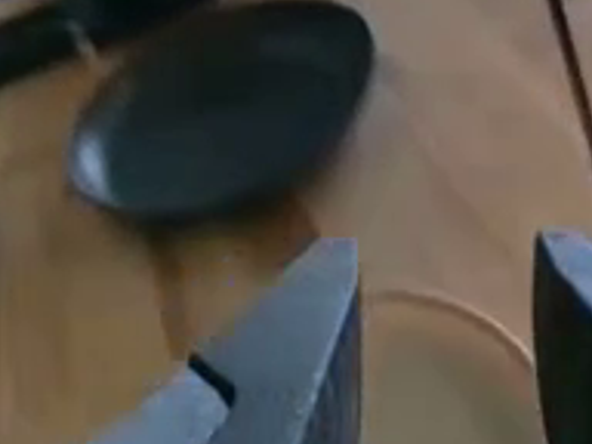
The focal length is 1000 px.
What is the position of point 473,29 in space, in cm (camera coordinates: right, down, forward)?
(10.8, -11.7, 59.3)

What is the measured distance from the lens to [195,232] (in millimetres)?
549

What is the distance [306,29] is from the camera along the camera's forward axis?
630mm

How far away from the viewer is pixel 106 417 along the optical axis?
474 millimetres

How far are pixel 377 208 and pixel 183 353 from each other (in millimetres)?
118

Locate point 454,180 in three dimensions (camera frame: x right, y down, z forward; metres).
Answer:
(0.081, -0.022, 0.503)

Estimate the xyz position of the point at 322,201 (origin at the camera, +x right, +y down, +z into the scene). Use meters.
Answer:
(0.015, -0.012, 0.528)

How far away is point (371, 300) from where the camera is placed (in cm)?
46.5

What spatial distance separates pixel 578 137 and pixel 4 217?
348mm

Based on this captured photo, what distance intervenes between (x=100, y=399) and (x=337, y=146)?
0.589 feet

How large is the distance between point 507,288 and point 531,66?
0.161 meters

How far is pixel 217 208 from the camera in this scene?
53.5 cm

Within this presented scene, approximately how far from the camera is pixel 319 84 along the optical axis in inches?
23.52

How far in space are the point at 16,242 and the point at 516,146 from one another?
296mm

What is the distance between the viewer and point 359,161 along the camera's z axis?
541mm

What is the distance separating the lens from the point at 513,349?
1.360 feet

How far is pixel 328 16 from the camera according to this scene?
2.043 ft
